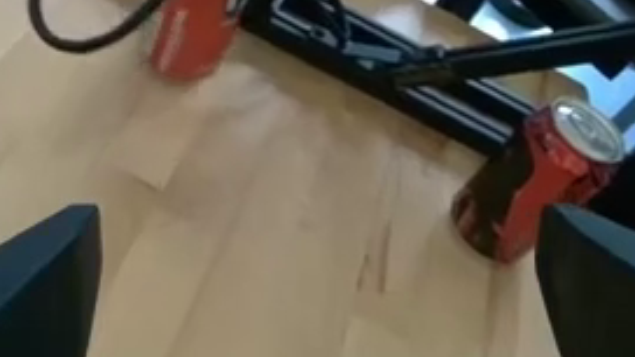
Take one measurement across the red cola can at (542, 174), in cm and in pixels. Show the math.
Actual size ≈ 12.8 cm
Edge pixels: (472, 245), (602, 115)
Size in pixels = √((602 − 472)² + (245 − 115)²) = 184 px
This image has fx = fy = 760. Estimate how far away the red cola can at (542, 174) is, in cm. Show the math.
Distance = focal length × actual size ÷ size in pixels = 760 × 12.8 ÷ 184 = 52.9 cm
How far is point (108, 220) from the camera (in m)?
0.463
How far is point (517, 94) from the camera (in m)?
0.693
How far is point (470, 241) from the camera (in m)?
0.555
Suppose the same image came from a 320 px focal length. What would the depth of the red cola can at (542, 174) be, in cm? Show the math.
Distance = focal length × actual size ÷ size in pixels = 320 × 12.8 ÷ 184 = 22.3 cm
